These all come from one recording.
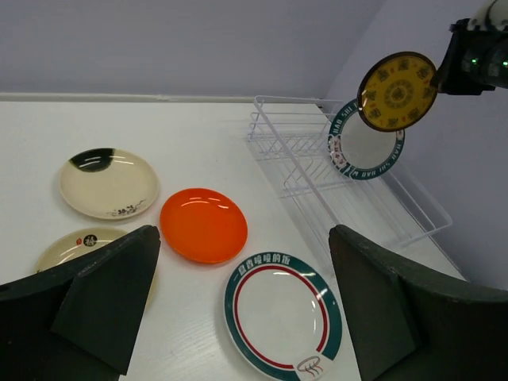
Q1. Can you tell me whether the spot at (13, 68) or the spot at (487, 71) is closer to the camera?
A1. The spot at (487, 71).

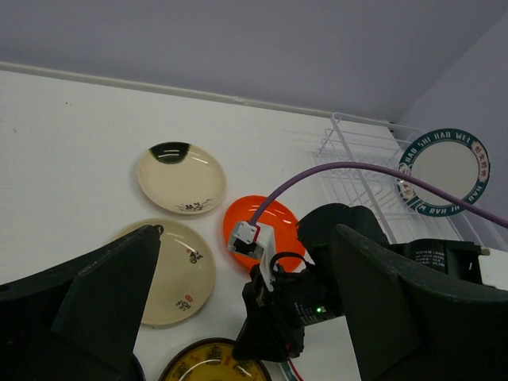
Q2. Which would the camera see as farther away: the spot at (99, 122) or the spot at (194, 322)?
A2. The spot at (99, 122).

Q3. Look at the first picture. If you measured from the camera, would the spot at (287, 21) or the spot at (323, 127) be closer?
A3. The spot at (287, 21).

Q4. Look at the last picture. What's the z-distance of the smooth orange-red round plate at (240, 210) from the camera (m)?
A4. 0.534 metres.

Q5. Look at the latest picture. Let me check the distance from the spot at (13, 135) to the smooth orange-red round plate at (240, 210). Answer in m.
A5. 0.360 metres.

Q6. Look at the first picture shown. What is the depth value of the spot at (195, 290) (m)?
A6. 0.454 metres.

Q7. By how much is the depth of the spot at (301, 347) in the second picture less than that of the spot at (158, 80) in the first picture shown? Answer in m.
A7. 0.365 metres.

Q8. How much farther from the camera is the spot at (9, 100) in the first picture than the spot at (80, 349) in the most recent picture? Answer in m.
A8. 0.474 metres.

